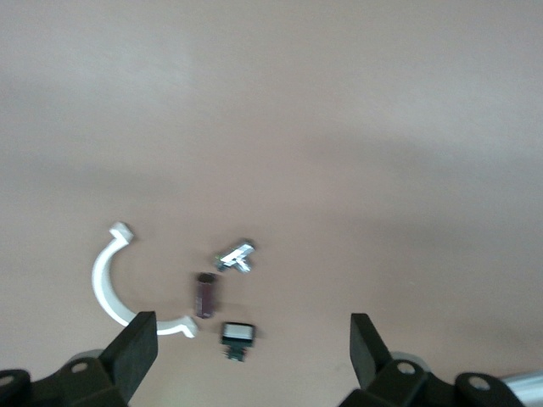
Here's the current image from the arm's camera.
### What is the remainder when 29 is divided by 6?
The remainder is 5, because 6 times 4 is 24.

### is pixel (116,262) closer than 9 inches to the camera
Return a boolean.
false

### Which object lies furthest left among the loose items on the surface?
It is a white, curved piece that looks like a handle.

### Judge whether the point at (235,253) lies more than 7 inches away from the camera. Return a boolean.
true

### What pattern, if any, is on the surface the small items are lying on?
The surface is plain, with only soft shadows and pale highlights on it.

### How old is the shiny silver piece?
Can't tell from the photo.

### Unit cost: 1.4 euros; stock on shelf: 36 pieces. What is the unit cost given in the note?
1.4 euros

